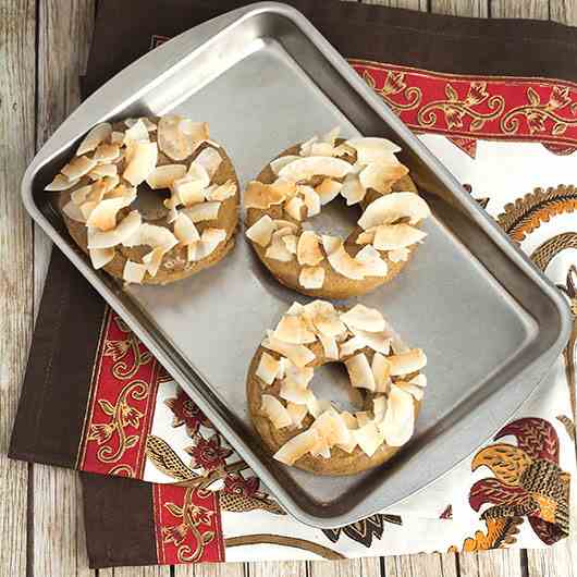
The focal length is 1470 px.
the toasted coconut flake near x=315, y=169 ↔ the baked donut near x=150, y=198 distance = 81 mm
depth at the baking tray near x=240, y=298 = 706 mm
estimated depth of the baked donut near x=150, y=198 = 703 mm
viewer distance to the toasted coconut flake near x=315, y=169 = 688 mm
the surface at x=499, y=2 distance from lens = 760 mm
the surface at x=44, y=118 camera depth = 731 mm
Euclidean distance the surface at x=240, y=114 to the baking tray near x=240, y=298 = 93 mm
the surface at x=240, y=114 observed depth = 725 mm
